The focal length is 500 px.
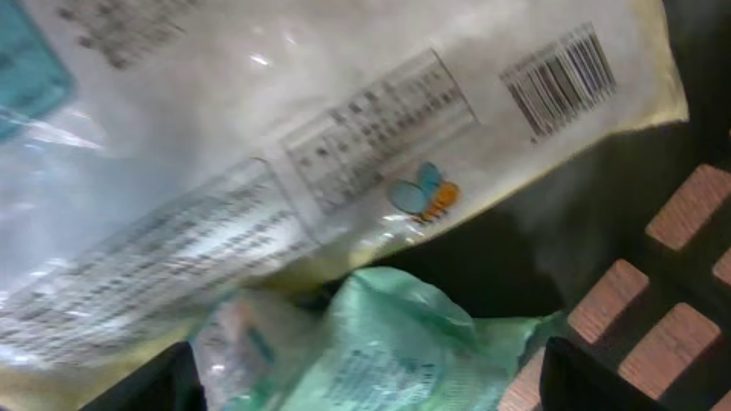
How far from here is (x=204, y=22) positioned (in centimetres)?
10.4

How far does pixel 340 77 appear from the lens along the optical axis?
110mm

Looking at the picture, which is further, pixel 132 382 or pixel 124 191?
pixel 124 191

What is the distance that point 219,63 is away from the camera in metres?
0.11

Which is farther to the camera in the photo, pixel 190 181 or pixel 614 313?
pixel 614 313

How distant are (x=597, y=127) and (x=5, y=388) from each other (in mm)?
165

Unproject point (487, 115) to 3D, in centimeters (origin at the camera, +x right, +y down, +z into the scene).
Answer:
(2.9, -2.1, 11.7)

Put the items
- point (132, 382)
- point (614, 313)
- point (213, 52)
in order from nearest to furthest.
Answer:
point (132, 382)
point (213, 52)
point (614, 313)

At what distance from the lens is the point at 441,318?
0.12 m

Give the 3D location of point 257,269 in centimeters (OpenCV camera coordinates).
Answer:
(-2.6, 1.5, 11.9)

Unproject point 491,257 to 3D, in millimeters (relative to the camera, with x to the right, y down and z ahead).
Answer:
(39, 16, 153)

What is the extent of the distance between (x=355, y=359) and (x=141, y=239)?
56 millimetres

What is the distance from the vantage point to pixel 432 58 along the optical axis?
0.367 feet

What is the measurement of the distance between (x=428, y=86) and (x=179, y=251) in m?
0.07

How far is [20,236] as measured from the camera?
11.1cm

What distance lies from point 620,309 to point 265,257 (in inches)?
4.11

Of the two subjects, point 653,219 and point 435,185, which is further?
point 653,219

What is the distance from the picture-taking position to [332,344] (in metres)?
0.11

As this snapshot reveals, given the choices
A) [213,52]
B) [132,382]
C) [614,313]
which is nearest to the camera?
[132,382]

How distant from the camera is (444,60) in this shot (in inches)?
4.42

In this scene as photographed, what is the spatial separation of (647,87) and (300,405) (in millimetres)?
116

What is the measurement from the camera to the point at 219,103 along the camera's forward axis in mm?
108

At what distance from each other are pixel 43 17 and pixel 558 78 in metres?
0.12
